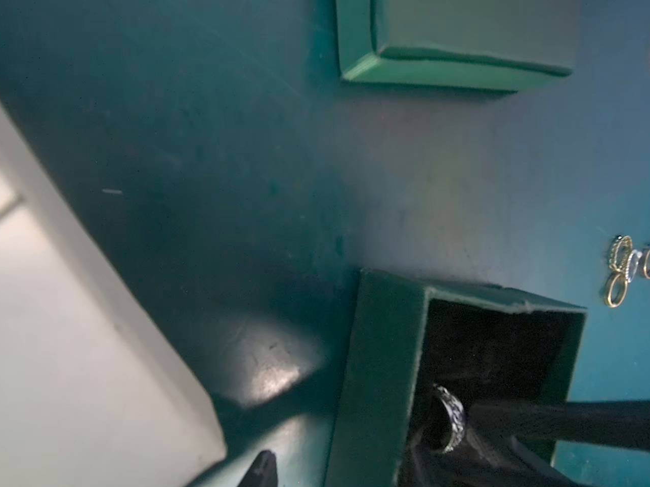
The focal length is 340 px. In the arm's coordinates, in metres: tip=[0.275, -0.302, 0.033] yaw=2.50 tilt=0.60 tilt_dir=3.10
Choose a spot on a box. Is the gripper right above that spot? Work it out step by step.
Box: at (381, 381)
Spot straight below the gripper: (314, 411)
Gap right in the picture: about 0.013 m
Gap up in the picture: about 0.014 m
Picture right, in the arm's axes = (cos(yaw), sin(yaw)) = (cos(2.50), sin(2.50)) = (-0.801, 0.598)
Picture up, in the arm's axes = (-sin(yaw), cos(yaw)) = (-0.598, -0.801)
Move = gap right * picture right + gap up * picture up = 0.013 * (-0.801, 0.598) + 0.014 * (-0.598, -0.801) = (-0.019, -0.003) m
Target = tip + move = (0.275, -0.302) + (-0.019, -0.003) = (0.256, -0.305) m
Distance to move = sqrt((-0.019)^2 + (-0.003)^2) = 0.019 m
Lined up (within 0.02 m)? 0.019 < 0.02, so yes
